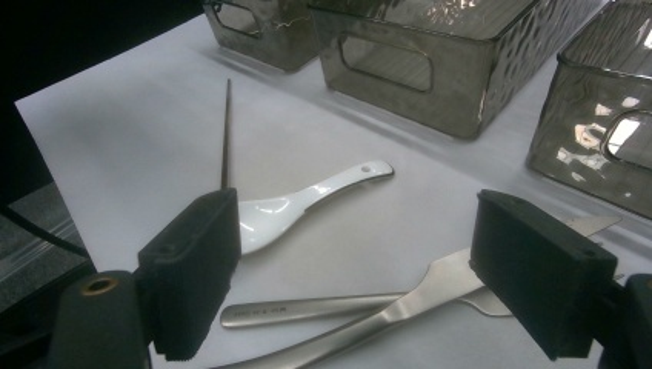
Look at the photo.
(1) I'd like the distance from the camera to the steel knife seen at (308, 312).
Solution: ~177 mm
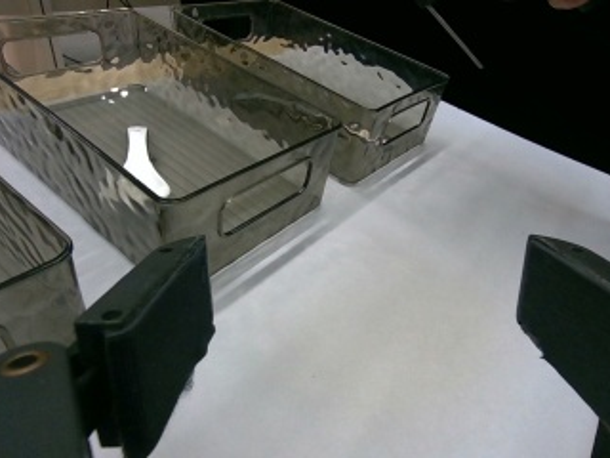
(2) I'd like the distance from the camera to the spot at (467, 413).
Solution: ~229 mm
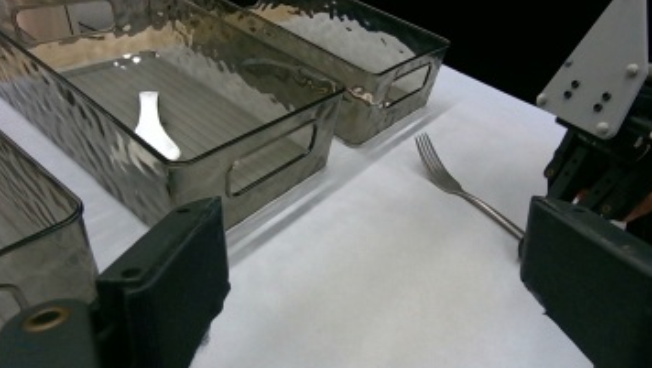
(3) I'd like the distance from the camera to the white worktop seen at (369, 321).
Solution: ~243 mm
